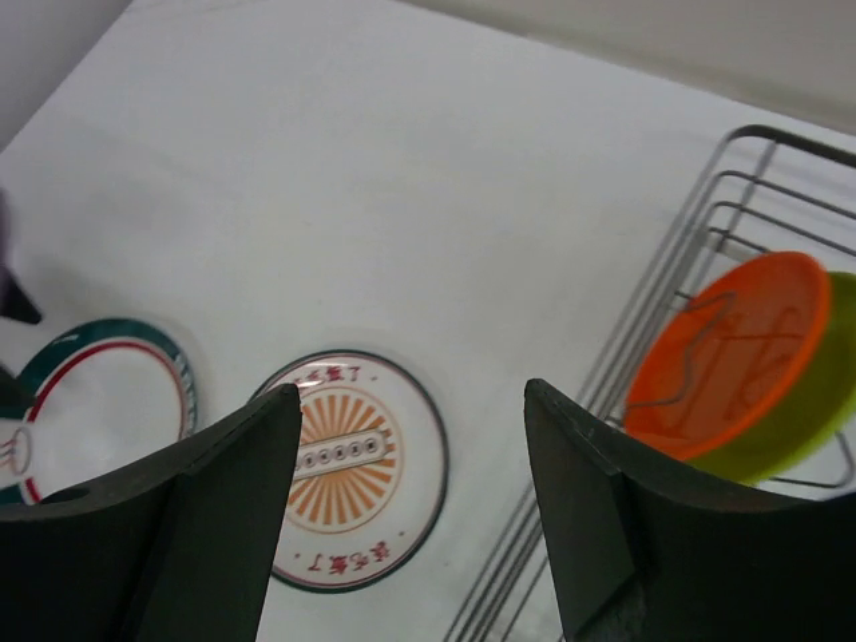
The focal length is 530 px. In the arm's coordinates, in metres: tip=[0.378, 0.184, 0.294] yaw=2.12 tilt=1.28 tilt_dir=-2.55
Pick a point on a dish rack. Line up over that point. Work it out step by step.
Dish rack: pixel (773, 190)
Going straight down, the gripper lands at: (480, 490)
Offset right in the image ~ 0.251 m
Offset up in the image ~ 0.223 m
Image right, in the arm's axes = (cos(yaw), sin(yaw)) = (cos(2.12), sin(2.12)) = (-0.522, 0.853)
Image up, in the arm's axes = (-sin(yaw), cos(yaw)) = (-0.853, -0.522)
Move = offset right * image right + offset up * image up = 0.251 * (-0.522, 0.853) + 0.223 * (-0.853, -0.522) = (-0.321, 0.098) m
Target = tip + move = (0.378, 0.184) + (-0.321, 0.098) = (0.057, 0.282) m
Length of the move = sqrt((-0.321)**2 + 0.098**2) = 0.336 m
Lined up already (within 0.02 m)? 0.336 >= 0.02, so no
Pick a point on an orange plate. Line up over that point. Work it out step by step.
Orange plate: pixel (726, 360)
Going straight down, the gripper lands at: (480, 490)
Offset right in the image ~ 0.151 m
Offset up in the image ~ 0.057 m
Image right, in the arm's axes = (cos(yaw), sin(yaw)) = (cos(2.12), sin(2.12)) = (-0.522, 0.853)
Image up, in the arm's axes = (-sin(yaw), cos(yaw)) = (-0.853, -0.522)
Move = offset right * image right + offset up * image up = 0.151 * (-0.522, 0.853) + 0.057 * (-0.853, -0.522) = (-0.127, 0.099) m
Target = tip + move = (0.378, 0.184) + (-0.127, 0.099) = (0.251, 0.283) m
Length of the move = sqrt((-0.127)**2 + 0.099**2) = 0.161 m
Lined up already (within 0.02 m)? 0.161 >= 0.02, so no
